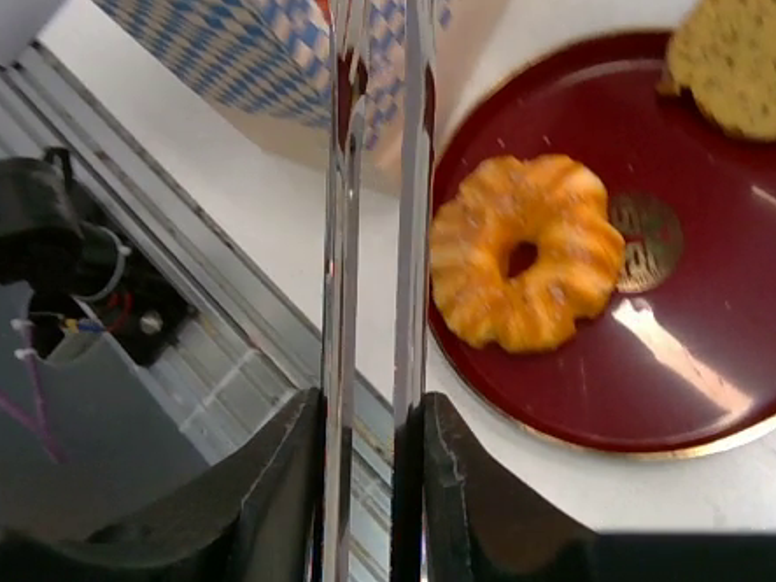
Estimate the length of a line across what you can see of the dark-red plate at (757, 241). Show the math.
Physical size ≈ 24.4 cm
Edges: (557, 437), (707, 124)
Size in pixels = √((707 − 557)² + (437 − 124)²) = 347 px
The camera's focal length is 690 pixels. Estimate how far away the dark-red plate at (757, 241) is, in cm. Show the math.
Distance = focal length × physical size / size in pixels = 690 × 24.4 / 347 = 48.5 cm
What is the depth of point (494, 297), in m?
0.469
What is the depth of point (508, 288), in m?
0.474
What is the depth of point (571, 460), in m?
0.472
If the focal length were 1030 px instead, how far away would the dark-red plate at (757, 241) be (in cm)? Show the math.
Distance = focal length × physical size / size in pixels = 1030 × 24.4 / 347 = 72.4 cm
